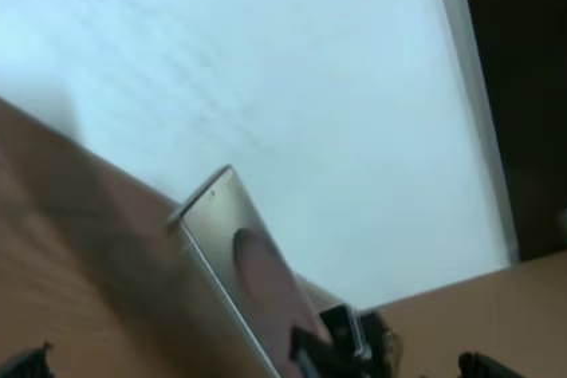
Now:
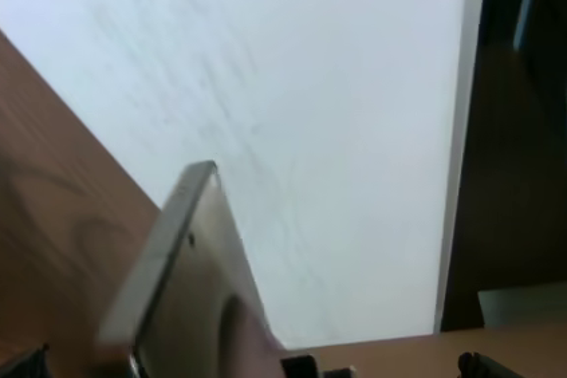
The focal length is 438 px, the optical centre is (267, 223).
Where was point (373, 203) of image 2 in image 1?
[395, 151]
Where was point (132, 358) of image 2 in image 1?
moved
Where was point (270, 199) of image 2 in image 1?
[287, 174]
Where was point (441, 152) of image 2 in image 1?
[450, 81]
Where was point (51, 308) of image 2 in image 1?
[91, 329]
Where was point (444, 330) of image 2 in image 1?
[523, 260]
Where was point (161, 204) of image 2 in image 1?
[186, 204]
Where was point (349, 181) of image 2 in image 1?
[361, 136]
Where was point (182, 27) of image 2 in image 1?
[137, 34]
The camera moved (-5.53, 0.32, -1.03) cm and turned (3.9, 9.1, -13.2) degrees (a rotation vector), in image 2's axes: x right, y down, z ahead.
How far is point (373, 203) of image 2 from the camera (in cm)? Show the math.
Same point in image 1: (395, 151)
Lens distortion: small
Without the rotation = (395, 151) rotated by (-3.9, -9.1, 13.2) degrees = (331, 205)
Disparity in x = 331 − 373 = -42 px
Pixels from centre = 331 − 267 = 64 px
Depth = (focal length × move right − pixels from centre × move ahead) ÷ disparity = (438 × (-5.53) − 64 × (-1.03)) ÷ (-42) = (-2422.14 − (-65.92)) ÷ (-42) = -2356.22 ÷ (-42) = 56.1 cm
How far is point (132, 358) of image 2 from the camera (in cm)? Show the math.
Same point in image 1: it moved, so can't triangulate
Estimated depth ≈ 6.6 cm
